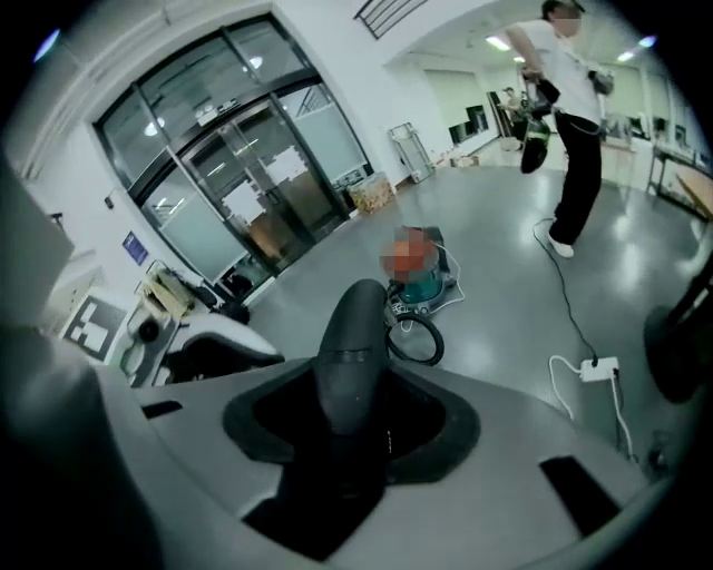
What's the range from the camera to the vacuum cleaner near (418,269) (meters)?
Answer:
0.85 m
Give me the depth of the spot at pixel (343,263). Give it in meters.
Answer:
2.03 m
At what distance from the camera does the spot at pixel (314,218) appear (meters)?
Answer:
2.81 m
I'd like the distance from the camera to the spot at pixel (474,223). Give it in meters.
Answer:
1.39 m
